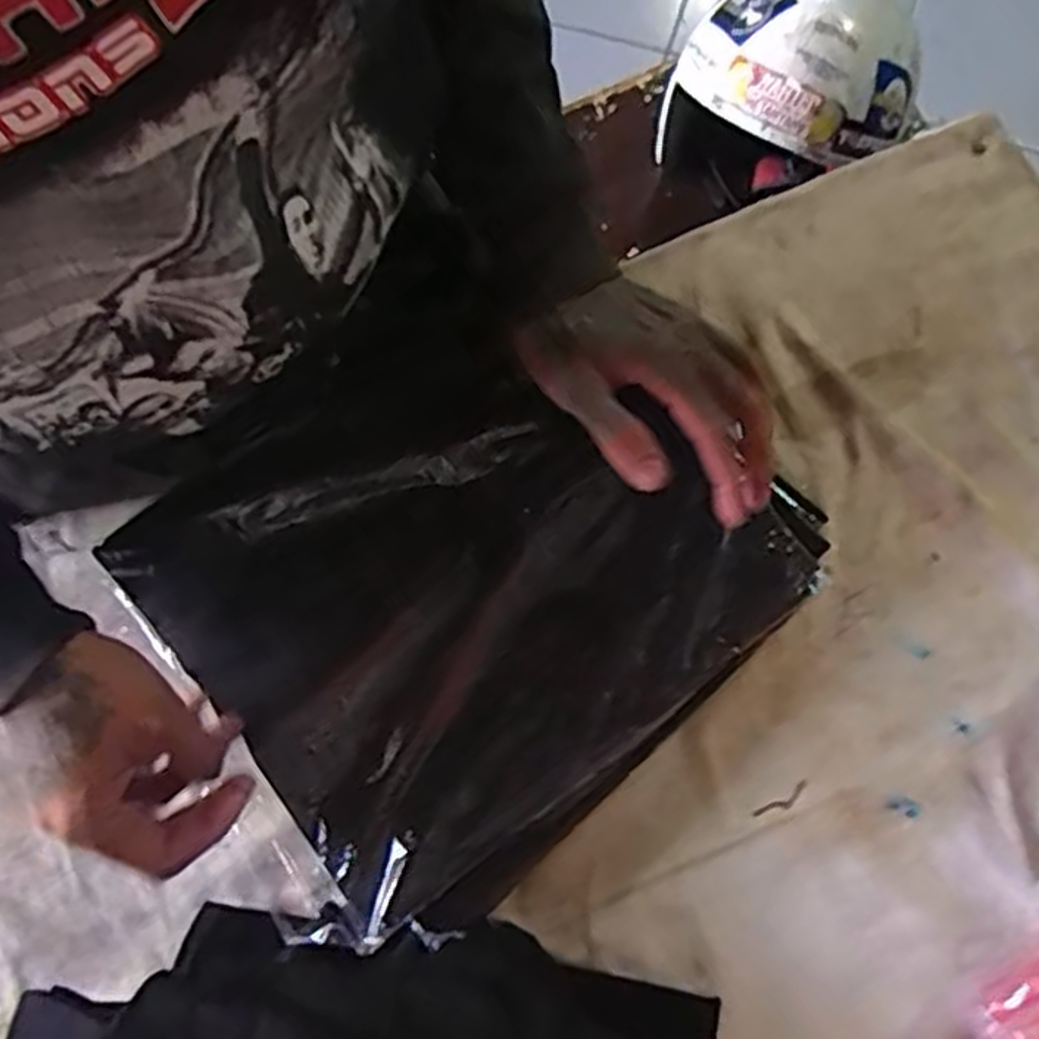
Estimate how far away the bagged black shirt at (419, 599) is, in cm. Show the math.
Opposite edges: (303, 838), (781, 480)
Physical span ≈ 31.8 cm
Span in pixels = sqrt((781 - 303)^2 + (838 - 480)^2) = 597 px
Focal length ≈ 930 px
Depth = focal length * physical span / span in pixels = 930 * 31.8 / 597 = 49.5 cm
